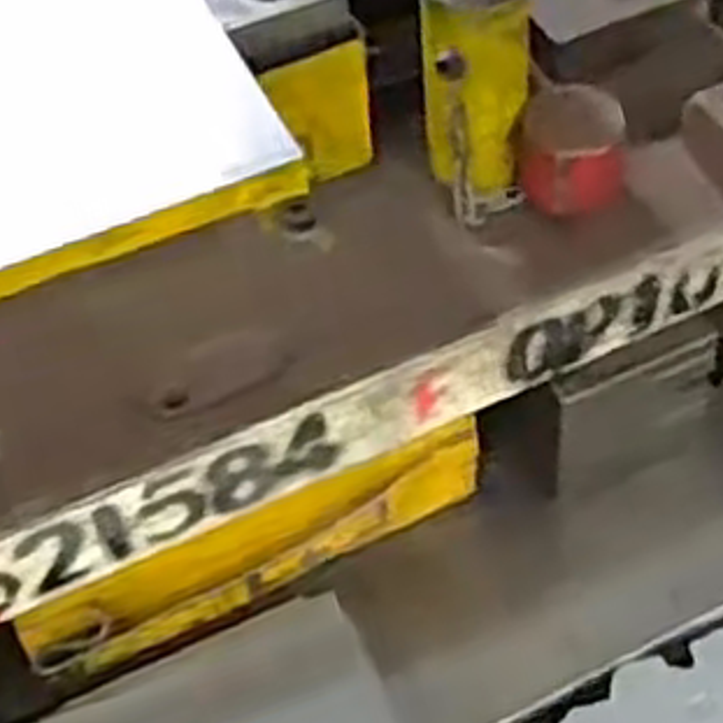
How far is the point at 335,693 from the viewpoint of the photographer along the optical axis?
540 millimetres

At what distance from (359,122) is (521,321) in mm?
105

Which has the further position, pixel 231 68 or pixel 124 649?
pixel 124 649

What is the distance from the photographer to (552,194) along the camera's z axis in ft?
1.838

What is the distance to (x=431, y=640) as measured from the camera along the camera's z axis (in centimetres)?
62.4

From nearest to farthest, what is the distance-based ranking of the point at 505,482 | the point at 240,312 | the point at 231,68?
1. the point at 231,68
2. the point at 240,312
3. the point at 505,482

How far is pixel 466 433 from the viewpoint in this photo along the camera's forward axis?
611 millimetres

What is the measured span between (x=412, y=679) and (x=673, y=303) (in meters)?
0.187

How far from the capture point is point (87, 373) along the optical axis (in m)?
0.556

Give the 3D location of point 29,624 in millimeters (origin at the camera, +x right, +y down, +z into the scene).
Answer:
(-122, 97, 577)

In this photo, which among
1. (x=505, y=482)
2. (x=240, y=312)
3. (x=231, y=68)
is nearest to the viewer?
(x=231, y=68)

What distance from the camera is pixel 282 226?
577 mm

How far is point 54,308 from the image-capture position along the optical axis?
0.572m

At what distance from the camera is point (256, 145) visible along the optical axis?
19.50 inches

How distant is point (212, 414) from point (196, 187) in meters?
0.090

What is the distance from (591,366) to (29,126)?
0.235 meters

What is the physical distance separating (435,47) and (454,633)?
24.6 centimetres

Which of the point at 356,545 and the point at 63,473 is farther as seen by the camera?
the point at 356,545

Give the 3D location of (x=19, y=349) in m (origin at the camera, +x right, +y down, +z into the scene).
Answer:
(-0.124, -0.005, 0.562)

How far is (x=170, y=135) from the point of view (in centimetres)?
50.1

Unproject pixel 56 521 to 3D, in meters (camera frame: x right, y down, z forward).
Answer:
(-0.101, 0.053, 0.517)

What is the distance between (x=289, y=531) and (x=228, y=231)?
0.398 feet
